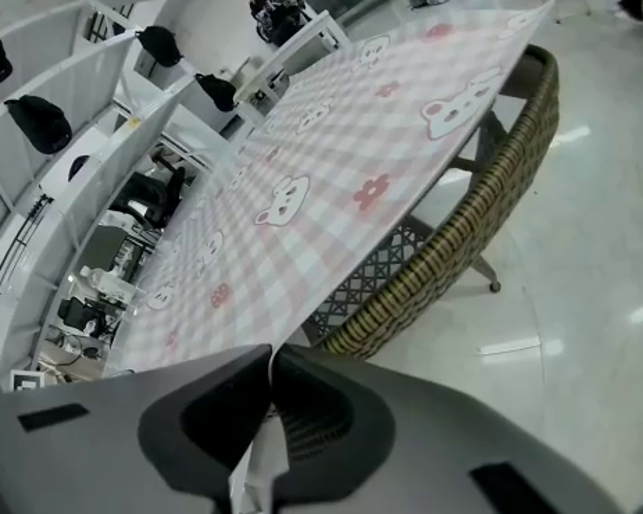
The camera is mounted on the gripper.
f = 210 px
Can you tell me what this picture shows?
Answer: A gripper is in front of a table with a pink and white checked cover, with a woven chair beside it and white shelving holding black caps in the background.
Now determine: the surface at (349, 199) or the cloth near (318, 170), which is farther from the camera?
Answer: the cloth near (318, 170)
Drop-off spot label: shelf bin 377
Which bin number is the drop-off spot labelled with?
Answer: Shelf bin 377
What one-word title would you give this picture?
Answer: Tablecloth
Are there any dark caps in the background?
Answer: Yes, several dark caps are visible on the white shelving.
How far is the surface at (331, 153) from me, looking through this camera? I need it in centimetres.
Answer: about 22.5 centimetres
